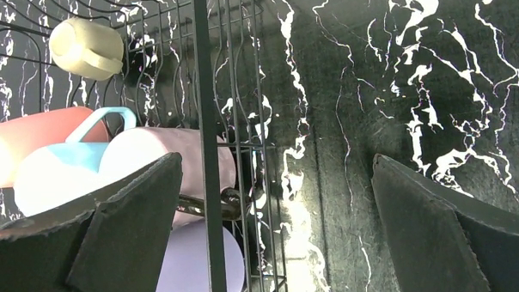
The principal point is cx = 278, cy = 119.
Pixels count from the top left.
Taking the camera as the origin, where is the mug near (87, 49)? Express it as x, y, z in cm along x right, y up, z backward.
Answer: -20.4, 7.5, -35.6
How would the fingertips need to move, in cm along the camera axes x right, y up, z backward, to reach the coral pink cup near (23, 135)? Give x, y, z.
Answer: -23.8, 0.5, -16.4
